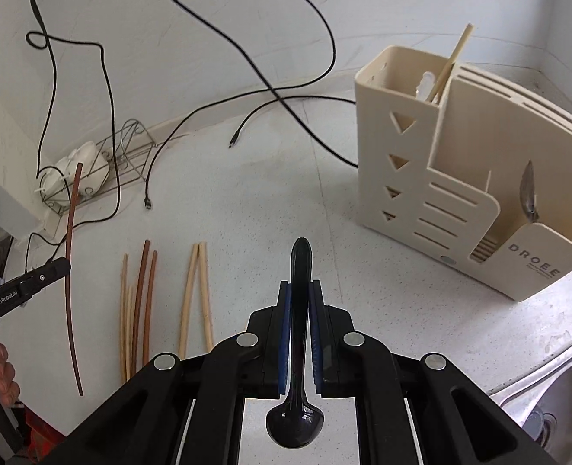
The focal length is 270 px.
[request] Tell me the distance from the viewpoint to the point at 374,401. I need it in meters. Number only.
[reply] 0.053
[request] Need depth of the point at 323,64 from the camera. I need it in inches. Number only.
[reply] 14.6
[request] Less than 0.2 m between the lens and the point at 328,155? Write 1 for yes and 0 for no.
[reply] 0
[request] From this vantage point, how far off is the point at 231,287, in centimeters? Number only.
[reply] 28.2
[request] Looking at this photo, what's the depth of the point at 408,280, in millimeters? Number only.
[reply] 238
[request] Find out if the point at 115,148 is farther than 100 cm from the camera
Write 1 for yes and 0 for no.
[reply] 0
